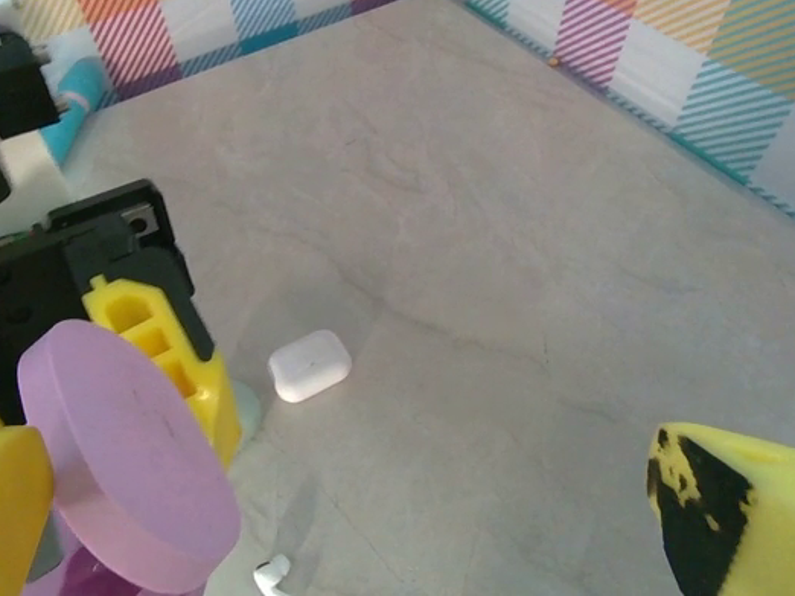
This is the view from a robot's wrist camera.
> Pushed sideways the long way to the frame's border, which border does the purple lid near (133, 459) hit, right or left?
right
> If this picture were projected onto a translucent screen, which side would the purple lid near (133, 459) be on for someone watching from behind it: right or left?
right
